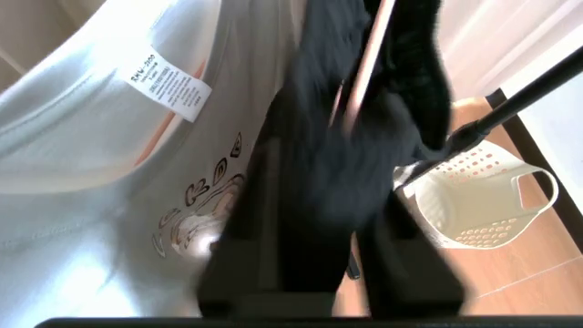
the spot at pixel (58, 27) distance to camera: 0.49 metres
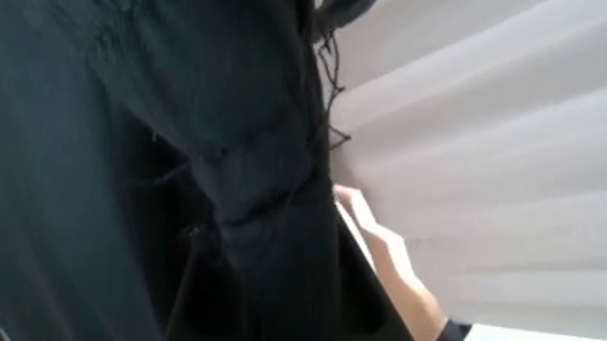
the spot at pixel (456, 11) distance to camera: 0.80 metres
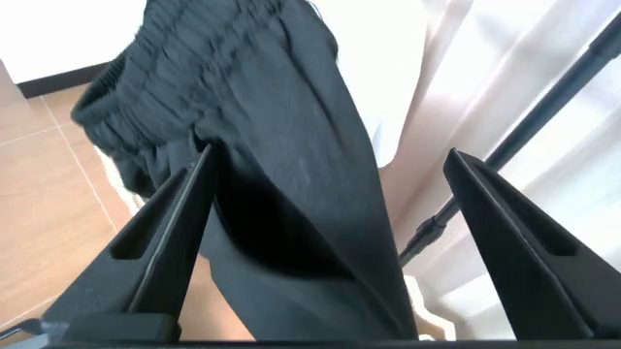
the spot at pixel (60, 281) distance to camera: 1.03 metres
